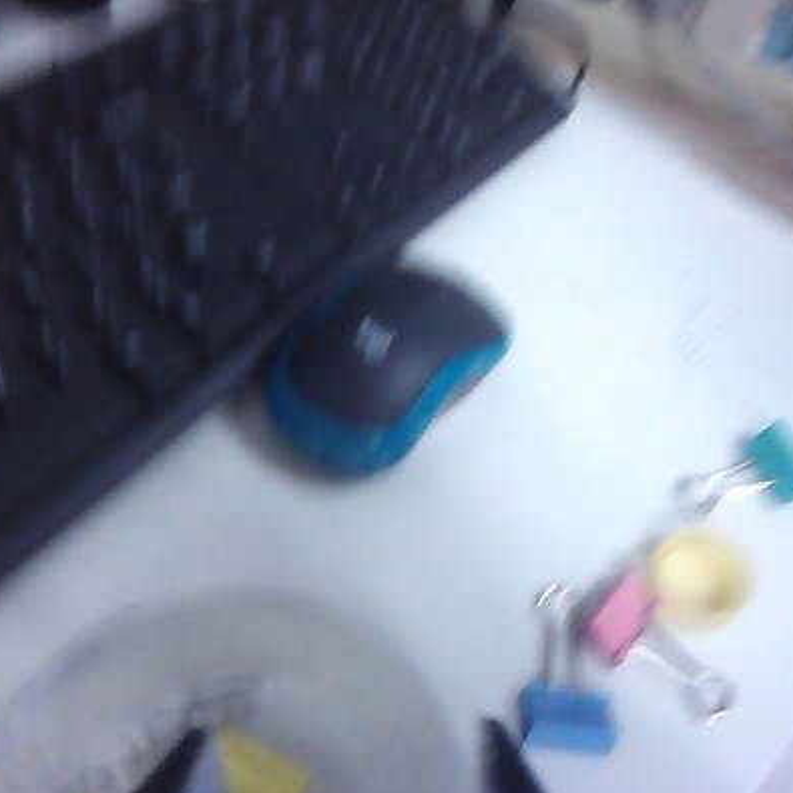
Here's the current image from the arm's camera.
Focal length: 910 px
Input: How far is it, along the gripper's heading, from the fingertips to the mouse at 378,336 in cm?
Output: 19.2 cm.
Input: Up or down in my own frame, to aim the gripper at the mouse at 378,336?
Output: Down.
